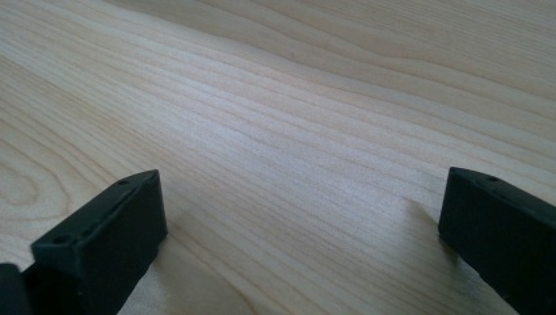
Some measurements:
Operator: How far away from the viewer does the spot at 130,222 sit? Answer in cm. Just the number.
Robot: 6.6
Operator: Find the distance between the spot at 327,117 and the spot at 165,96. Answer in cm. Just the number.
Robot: 6.9
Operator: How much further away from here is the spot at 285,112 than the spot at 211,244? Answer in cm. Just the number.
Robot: 2.4
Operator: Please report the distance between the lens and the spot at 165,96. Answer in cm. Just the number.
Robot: 12.2
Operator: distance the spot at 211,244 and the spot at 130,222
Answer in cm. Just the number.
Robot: 3.4
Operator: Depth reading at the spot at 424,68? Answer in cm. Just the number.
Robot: 12.9
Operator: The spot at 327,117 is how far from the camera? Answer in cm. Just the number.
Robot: 11.7
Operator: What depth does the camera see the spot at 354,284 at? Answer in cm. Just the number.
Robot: 8.9
